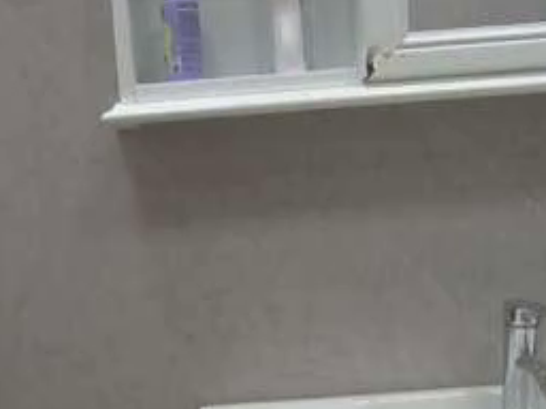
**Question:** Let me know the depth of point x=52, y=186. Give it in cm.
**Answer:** 106.0 cm

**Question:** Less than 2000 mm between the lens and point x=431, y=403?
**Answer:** yep

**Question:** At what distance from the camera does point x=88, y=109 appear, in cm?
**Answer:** 105.3 cm

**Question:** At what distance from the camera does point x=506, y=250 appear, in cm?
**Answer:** 109.4 cm

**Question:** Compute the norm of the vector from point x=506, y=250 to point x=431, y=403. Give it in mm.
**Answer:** 217 mm

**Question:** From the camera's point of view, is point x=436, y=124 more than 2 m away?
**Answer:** nope

